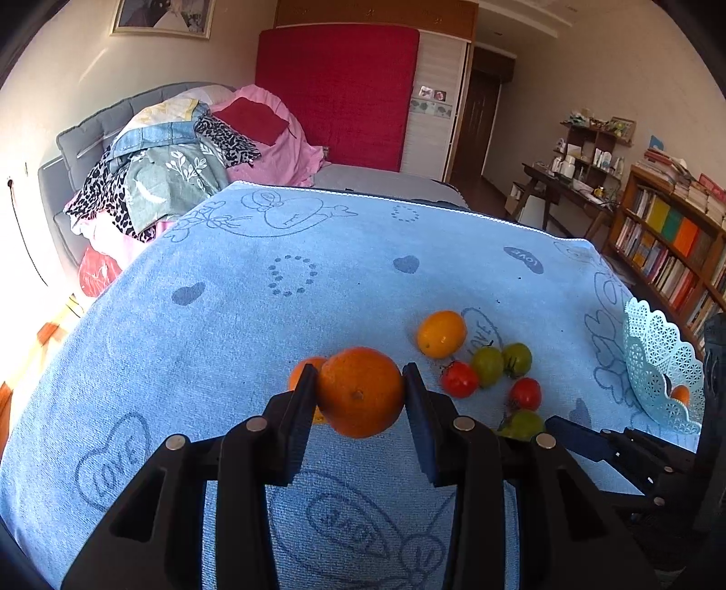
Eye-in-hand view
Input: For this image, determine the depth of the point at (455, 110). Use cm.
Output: 263
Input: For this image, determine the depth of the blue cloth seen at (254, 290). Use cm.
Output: 25
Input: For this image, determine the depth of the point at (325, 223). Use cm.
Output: 37
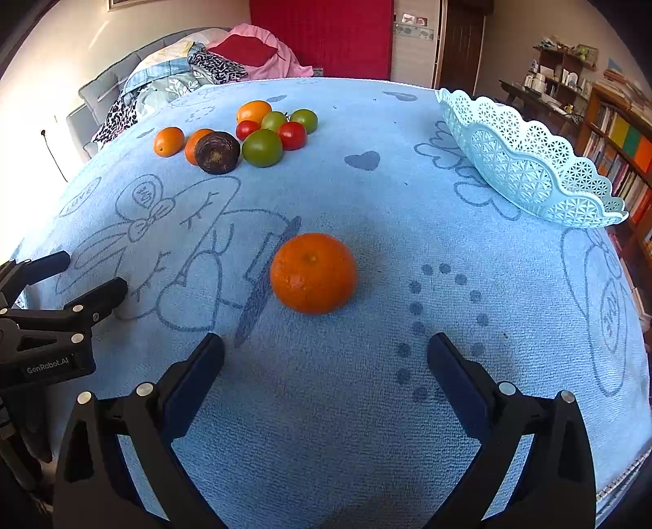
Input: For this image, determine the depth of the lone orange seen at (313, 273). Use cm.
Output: 10
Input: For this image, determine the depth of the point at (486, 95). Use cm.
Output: 291
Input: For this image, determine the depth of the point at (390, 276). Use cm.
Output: 13
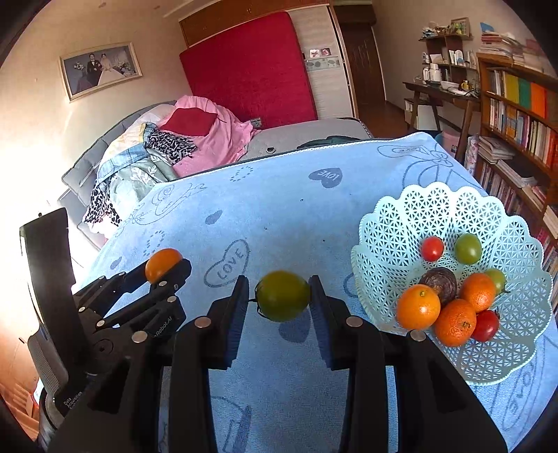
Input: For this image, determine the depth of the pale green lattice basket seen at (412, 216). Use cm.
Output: 21
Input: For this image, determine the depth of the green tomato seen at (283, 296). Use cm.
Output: 11
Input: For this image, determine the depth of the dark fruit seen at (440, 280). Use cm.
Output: 14
